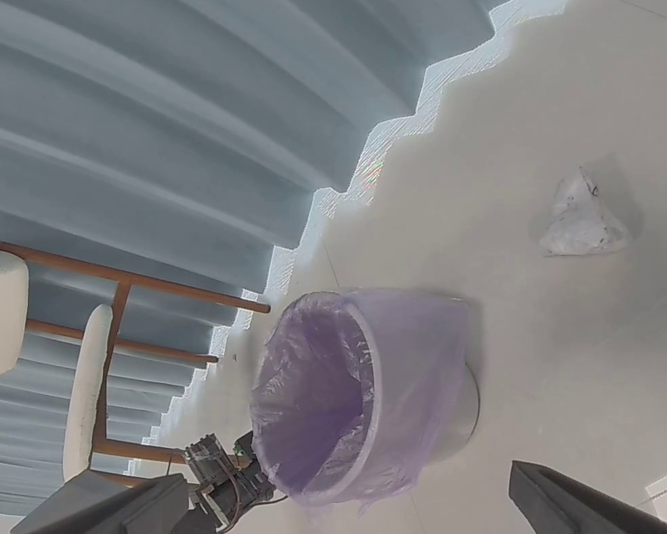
[request] I'd like to know which is nearer the camera: the spot at <477, 217> or the spot at <409, 338>. Tell me briefly.
[reply] Pretty sure it's the spot at <409, 338>.
[request] Depth to the spot at <374, 475>, please. Roughly is fine. Tell me briefly.
[reply] Approximately 28 centimetres.
[request] How far is the spot at <635, 406> from where the picture was taken? Roughly is fine. Tell me briefly.
[reply] 29 centimetres, roughly.
[request] Is it the case that the spot at <581, 361> is closer to the camera than the spot at <256, 202>?
[reply] Yes.
[request] Estimate depth: the spot at <163, 341>. Roughly is fine. Tell me briefly.
[reply] It's roughly 103 centimetres from the lens.
[request] how far away is the spot at <477, 217> from the spot at <163, 341>
Roughly is fine. Tell me briefly.
[reply] Best guess: 96 centimetres.
